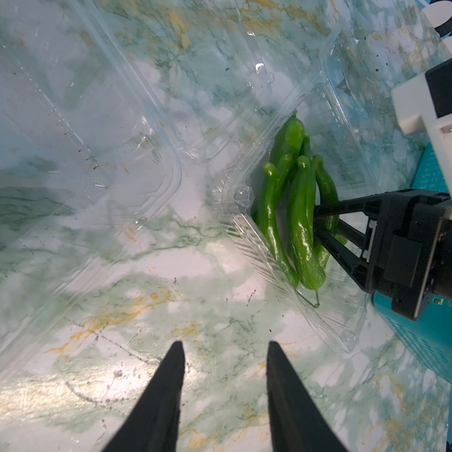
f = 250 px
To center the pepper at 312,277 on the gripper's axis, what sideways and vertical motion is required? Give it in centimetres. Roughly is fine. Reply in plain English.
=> Aligning the claw with the pepper at 312,277 in the gripper frame takes 8 centimetres right and 6 centimetres down.
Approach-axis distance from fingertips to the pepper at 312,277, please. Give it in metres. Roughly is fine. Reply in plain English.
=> Along the gripper's pointing direction, the pepper at 312,277 lies ahead of the fingertips by 0.11 metres.
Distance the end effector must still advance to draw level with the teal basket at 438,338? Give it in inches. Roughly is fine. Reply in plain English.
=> The remaining forward travel before the fingers are even with the teal basket at 438,338 is 4 inches.
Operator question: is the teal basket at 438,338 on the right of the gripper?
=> yep
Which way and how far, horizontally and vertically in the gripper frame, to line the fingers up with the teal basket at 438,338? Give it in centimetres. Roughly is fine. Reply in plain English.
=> The in-plane displacement from the gripper axis to the teal basket at 438,338 amounts to 21 centimetres right and 13 centimetres down.
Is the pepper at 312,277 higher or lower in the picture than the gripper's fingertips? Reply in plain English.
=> The pepper at 312,277 is higher in the picture.
